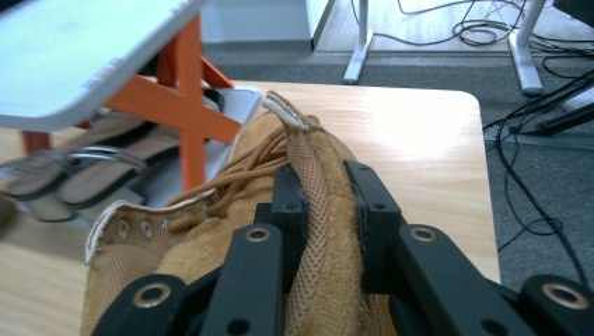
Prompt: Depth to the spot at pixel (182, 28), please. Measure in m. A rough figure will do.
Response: 0.27 metres

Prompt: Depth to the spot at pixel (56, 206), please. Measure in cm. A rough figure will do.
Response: 32 centimetres

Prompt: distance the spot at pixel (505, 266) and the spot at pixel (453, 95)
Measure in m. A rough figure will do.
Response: 0.70 metres

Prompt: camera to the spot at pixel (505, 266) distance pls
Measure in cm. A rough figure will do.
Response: 85 centimetres

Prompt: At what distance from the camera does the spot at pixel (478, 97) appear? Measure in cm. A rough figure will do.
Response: 130 centimetres

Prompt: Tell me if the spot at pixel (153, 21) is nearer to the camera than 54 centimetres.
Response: Yes

